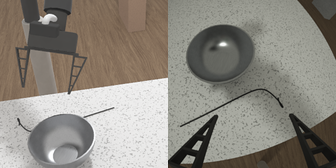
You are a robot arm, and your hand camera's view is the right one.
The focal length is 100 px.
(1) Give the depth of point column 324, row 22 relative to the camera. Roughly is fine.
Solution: Point column 324, row 22 sits about 163cm away.
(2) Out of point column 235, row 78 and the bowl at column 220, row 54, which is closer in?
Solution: The closer one is point column 235, row 78.
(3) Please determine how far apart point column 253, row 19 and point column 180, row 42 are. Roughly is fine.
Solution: Estimated: 24cm.
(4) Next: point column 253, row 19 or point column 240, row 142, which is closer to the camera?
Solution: Point column 240, row 142 sits closer.
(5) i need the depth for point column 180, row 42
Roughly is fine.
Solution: Somewhere near 24cm.
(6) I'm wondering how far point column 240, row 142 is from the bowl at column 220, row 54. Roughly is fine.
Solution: Just about 21cm.
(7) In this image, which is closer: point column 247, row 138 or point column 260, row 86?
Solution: Point column 247, row 138, it seems.
